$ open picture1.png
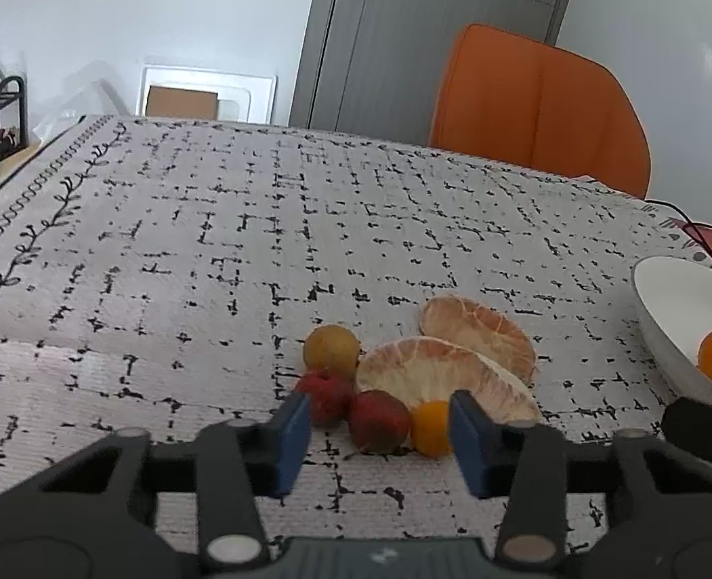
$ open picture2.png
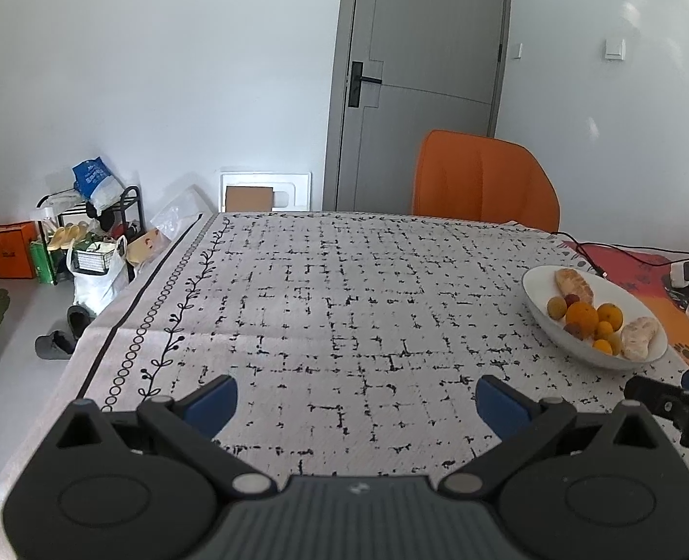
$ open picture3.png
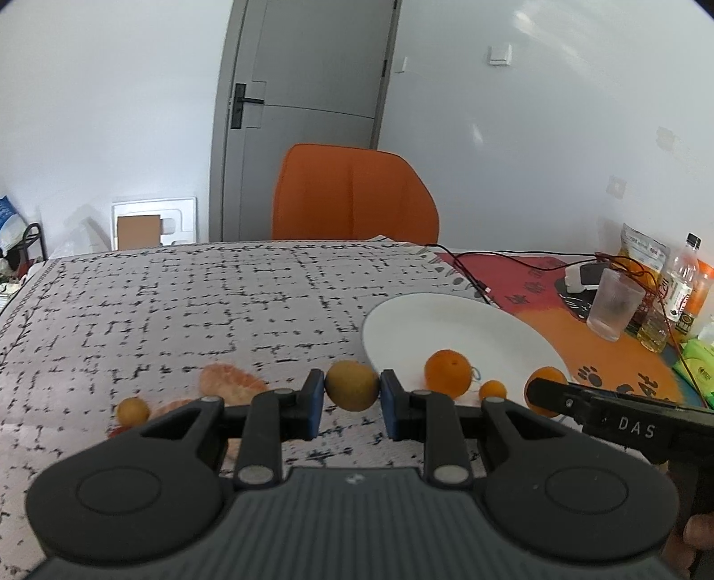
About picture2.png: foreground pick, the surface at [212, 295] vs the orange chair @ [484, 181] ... The surface at [212, 295]
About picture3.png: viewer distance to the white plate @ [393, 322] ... 32.9 cm
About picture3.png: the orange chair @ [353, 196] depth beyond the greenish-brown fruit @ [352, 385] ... 72.7 cm
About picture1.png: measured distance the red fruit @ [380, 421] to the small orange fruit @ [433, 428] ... 2.3 cm
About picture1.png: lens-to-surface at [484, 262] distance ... 34.2 cm
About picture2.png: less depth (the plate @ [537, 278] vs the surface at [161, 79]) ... The plate @ [537, 278]
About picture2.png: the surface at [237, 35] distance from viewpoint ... 140.1 cm
